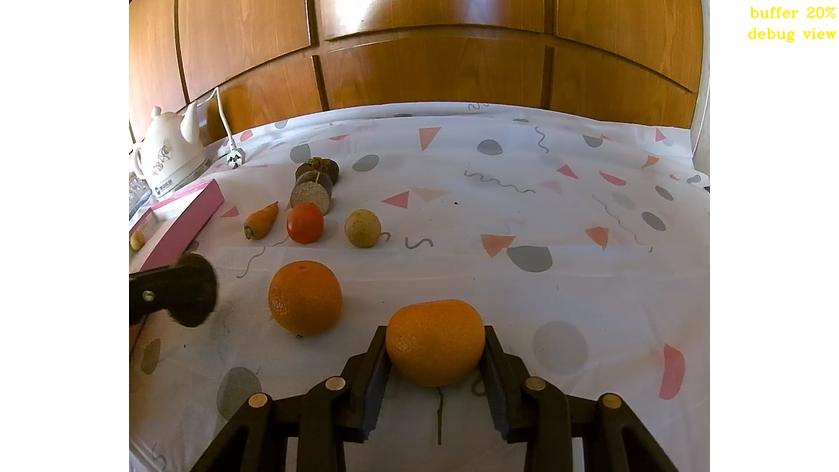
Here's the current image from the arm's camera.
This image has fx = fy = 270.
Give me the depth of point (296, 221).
Roughly 175 mm.
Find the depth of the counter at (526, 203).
About 206 mm.
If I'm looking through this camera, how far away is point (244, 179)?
It's about 279 mm away.
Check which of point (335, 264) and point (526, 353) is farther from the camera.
Point (335, 264) is more distant.
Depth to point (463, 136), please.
Looks like 286 mm.
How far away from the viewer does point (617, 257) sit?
Its depth is about 150 mm.
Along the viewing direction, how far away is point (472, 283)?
Point (472, 283) sits about 145 mm away.
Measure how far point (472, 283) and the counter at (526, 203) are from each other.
They're about 100 mm apart.
